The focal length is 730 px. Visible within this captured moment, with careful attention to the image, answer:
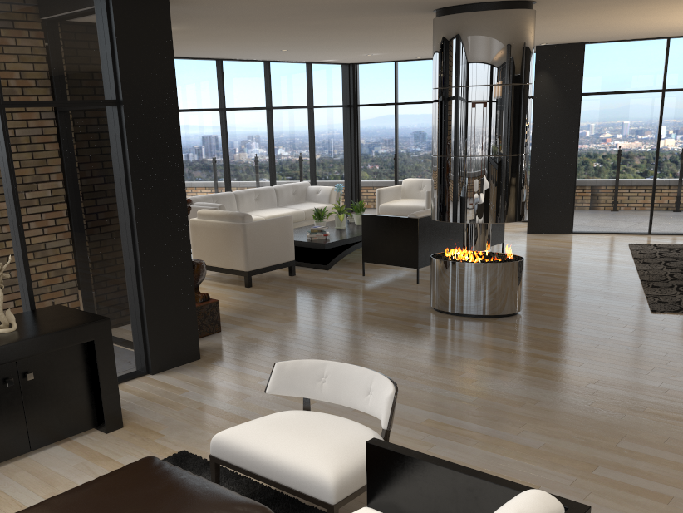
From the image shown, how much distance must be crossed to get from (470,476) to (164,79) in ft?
13.5

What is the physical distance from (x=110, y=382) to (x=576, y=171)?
872cm

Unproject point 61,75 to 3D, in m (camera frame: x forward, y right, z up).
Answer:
(4.97, -1.86, 1.20)

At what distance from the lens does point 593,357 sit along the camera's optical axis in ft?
18.9

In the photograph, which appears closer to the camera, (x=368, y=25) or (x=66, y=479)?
(x=66, y=479)

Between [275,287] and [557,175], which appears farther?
[557,175]

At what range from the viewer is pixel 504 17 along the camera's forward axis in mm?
6466

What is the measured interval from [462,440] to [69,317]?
254 centimetres

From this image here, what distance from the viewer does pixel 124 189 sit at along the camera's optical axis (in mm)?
5372

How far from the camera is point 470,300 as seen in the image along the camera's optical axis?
6.95 m

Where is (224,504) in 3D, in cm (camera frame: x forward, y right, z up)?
(272, -45, -95)

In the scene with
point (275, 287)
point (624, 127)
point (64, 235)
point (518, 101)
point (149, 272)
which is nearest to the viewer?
point (64, 235)

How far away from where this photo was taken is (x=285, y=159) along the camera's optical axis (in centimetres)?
1236

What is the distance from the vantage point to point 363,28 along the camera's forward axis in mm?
8024

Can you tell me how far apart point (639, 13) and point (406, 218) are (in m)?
3.06

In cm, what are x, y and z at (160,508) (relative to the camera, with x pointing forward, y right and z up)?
(267, -69, -95)

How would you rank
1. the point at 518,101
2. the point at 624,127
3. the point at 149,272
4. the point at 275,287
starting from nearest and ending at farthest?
1. the point at 149,272
2. the point at 518,101
3. the point at 275,287
4. the point at 624,127

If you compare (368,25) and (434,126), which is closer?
(434,126)

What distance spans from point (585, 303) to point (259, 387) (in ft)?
12.2

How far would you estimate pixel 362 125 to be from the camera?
1355 centimetres

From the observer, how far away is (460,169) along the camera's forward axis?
6.79 meters

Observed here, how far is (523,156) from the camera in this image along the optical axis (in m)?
6.73

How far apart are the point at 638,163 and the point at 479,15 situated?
5.68m
